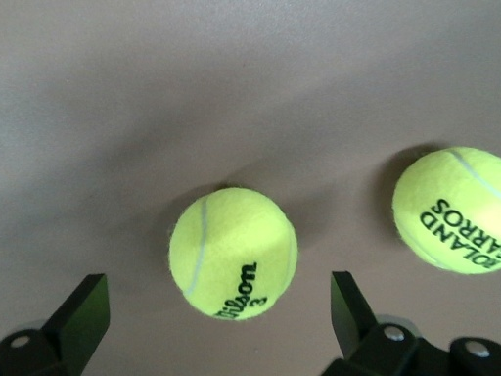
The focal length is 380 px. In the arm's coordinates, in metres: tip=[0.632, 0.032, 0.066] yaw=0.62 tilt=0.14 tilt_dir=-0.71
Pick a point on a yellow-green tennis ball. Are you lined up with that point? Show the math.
Yellow-green tennis ball: pixel (233, 248)
Spot straight below the gripper: (220, 265)
Gap right in the image ≈ 0.006 m
Gap up in the image ≈ 0.008 m
Image right, in the arm's axes = (cos(yaw), sin(yaw)) = (cos(0.62), sin(0.62)) = (0.814, 0.581)
Image up, in the arm's axes = (-sin(yaw), cos(yaw)) = (-0.581, 0.814)
Move = gap right × image right + gap up × image up = 0.006 × (0.814, 0.581) + 0.008 × (-0.581, 0.814) = (0.000, 0.010) m
Goal = tip + move = (0.632, 0.032) + (0.000, 0.010) = (0.632, 0.042) m
Length of the move = √(0.000² + 0.010²) = 0.010 m
Lined up (within 0.02 m)? 0.010 < 0.02, so yes
